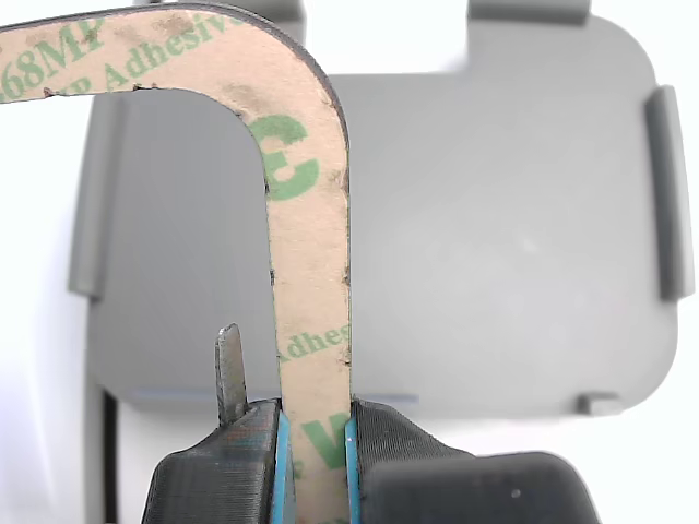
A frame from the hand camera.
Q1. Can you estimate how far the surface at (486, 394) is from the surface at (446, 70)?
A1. 136 millimeters

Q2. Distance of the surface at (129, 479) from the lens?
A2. 319 millimeters

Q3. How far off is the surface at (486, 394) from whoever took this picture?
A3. 285 millimeters

